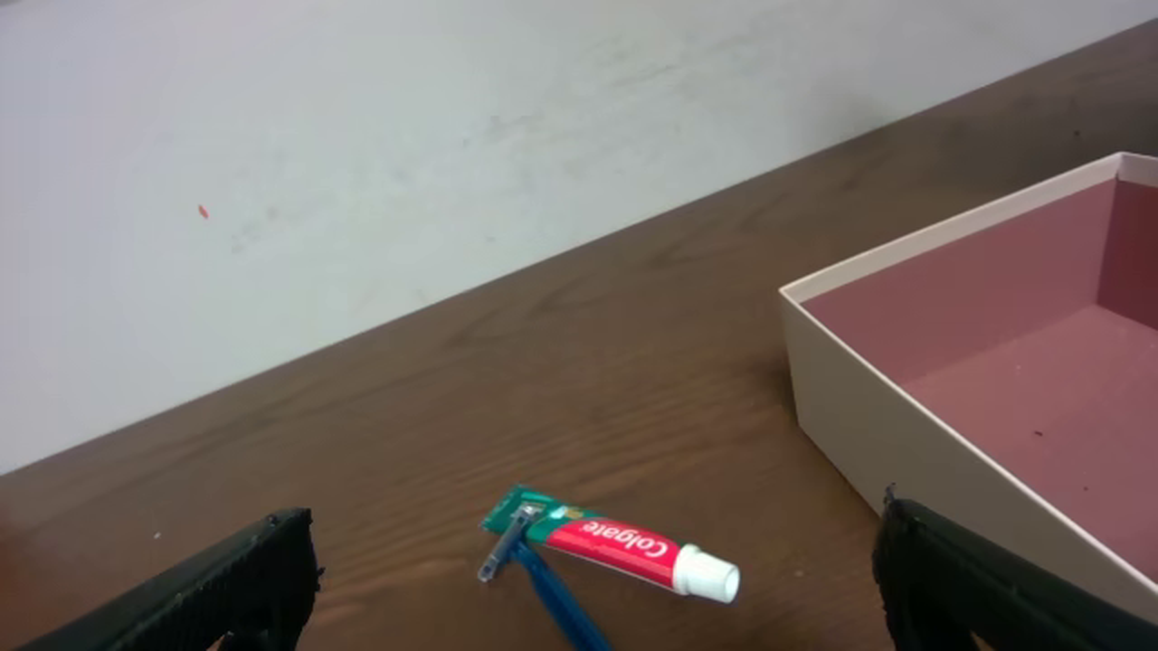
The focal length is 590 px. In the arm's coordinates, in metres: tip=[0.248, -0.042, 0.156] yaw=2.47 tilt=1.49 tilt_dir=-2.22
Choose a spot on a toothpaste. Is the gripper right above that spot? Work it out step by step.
Toothpaste: at (569, 530)
Going straight down, the gripper lands: below the picture
Offset right in the picture: about -0.051 m
Offset up in the picture: about 0.135 m
Picture right, in the arm's axes = (cos(yaw), sin(yaw)) = (cos(2.47), sin(2.47)) = (-0.783, 0.622)
Picture up, in the arm's axes = (-sin(yaw), cos(yaw)) = (-0.622, -0.783)
Move = offset right * picture right + offset up * picture up = -0.051 * (-0.783, 0.622) + 0.135 * (-0.622, -0.783) = (-0.044, -0.137) m
New position = tip + move = (0.248, -0.042) + (-0.044, -0.137) = (0.204, -0.179) m
Distance to move = sqrt((-0.044)^2 + (-0.137)^2) = 0.144 m
Lined up (within 0.02 m)? 0.144 >= 0.02, so no
